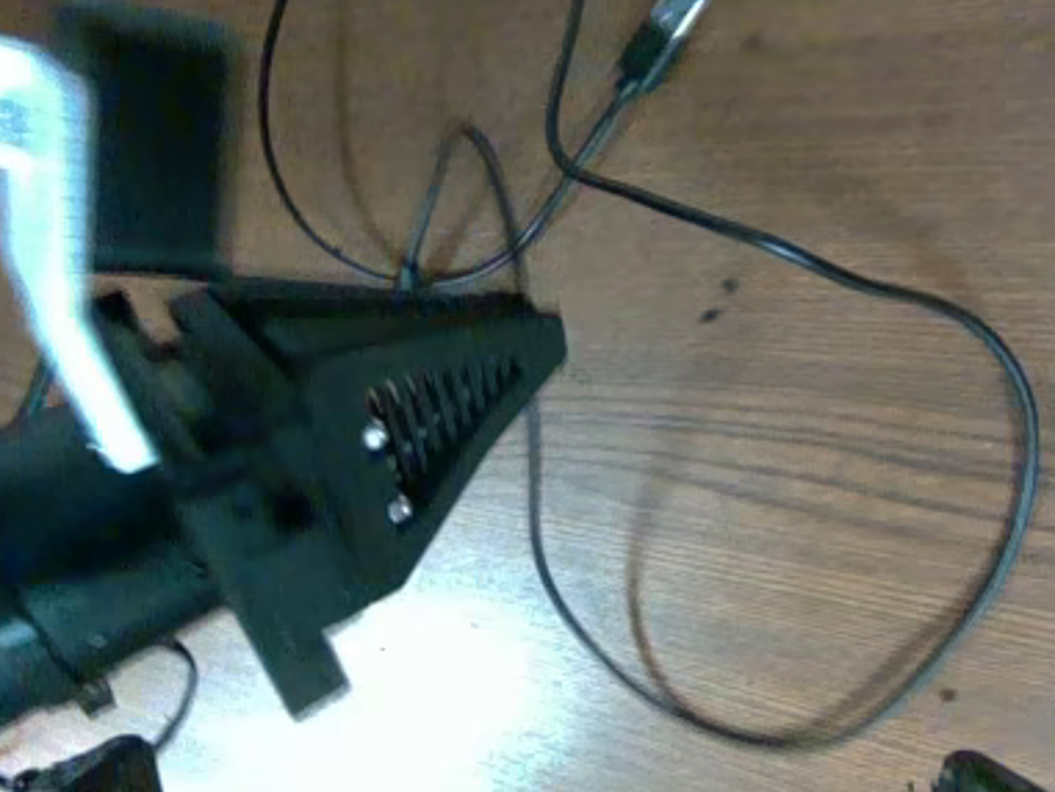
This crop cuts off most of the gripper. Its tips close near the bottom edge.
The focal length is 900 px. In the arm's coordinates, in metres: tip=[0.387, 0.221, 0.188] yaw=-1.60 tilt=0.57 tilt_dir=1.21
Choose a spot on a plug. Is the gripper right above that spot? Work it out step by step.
Plug: at (652, 51)
Spot straight below the gripper: (913, 441)
Error right in the image ≈ -0.083 m
Error up in the image ≈ 0.110 m
Image right, in the arm's axes = (cos(yaw), sin(yaw)) = (cos(-1.60), sin(-1.60)) = (-0.029, -1.000)
Image up, in the arm's axes = (-sin(yaw), cos(yaw)) = (1.000, -0.029)
Move = error right · image right + error up · image up = -0.083 · (-0.029, -1.000) + 0.110 · (1.000, -0.029) = (0.112, 0.080) m
Target = tip + move = (0.387, 0.221) + (0.112, 0.080) = (0.499, 0.301) m
Length of the move = √(0.112² + 0.080²) = 0.138 m
Lined up (within 0.02 m)? 0.138 ≥ 0.02, so no
